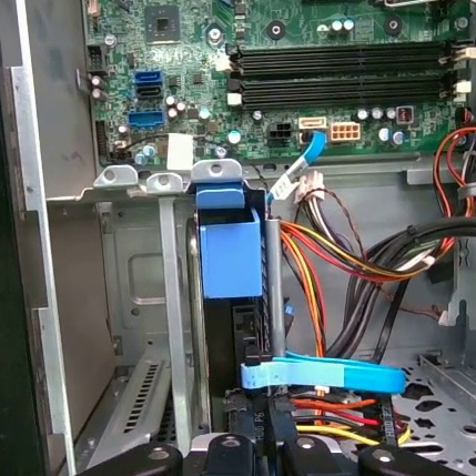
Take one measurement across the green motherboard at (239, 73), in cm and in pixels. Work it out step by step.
True span ≈ 22.4 cm
Endpoints: (89, 73), (428, 73)
Span in the image = 428 - 89 = 339 px
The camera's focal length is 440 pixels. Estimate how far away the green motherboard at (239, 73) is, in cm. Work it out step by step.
Distance from the camera = focal length · true span / span in the image = 440 · 22.4 / 339 = 29.1 cm
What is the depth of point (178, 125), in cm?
29.3
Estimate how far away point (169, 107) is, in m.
0.291
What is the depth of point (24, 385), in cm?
14.6
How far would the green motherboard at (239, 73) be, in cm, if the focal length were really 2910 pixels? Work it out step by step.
Distance from the camera = focal length · true span / span in the image = 2910 · 22.4 / 339 = 192.3 cm
